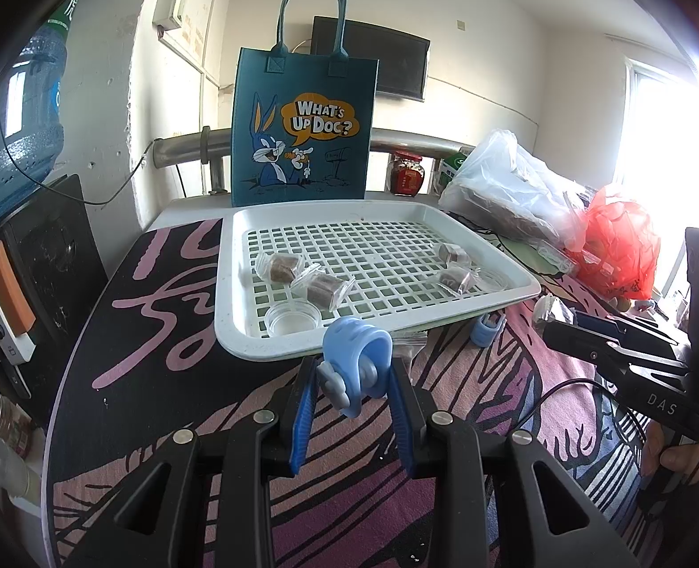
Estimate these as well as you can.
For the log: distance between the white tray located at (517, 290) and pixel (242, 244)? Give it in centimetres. 30.1
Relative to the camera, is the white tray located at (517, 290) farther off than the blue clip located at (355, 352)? Yes
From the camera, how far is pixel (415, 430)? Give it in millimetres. 71
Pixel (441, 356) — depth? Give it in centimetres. 20.4
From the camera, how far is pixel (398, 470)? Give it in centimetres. 12.6
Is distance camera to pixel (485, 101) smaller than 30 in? No
